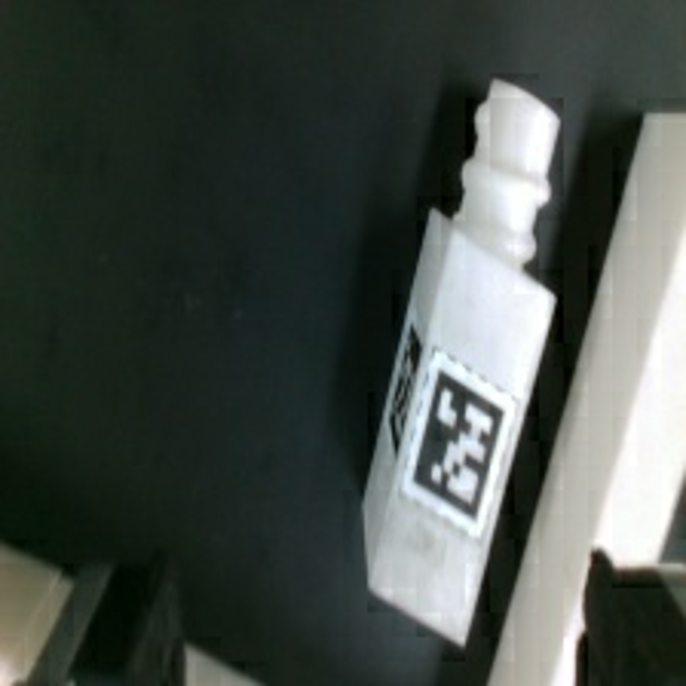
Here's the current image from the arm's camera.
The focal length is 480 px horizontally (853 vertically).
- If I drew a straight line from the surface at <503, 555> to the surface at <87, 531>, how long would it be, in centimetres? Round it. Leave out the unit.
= 14
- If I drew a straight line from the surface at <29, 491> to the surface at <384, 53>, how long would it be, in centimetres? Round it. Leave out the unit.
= 14
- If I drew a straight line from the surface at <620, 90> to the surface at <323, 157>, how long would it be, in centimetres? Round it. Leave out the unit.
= 9
